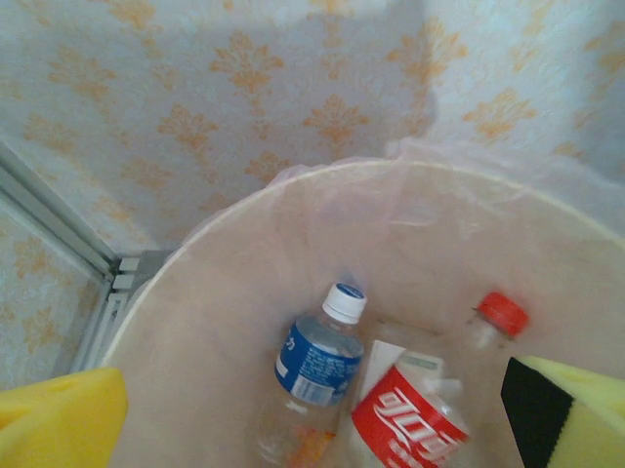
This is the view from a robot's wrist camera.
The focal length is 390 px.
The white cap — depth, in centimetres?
Approximately 29.6 cm.
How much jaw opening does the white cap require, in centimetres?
I'd say 2.9 cm.
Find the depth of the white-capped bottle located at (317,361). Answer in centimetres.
28.7 cm from the camera.
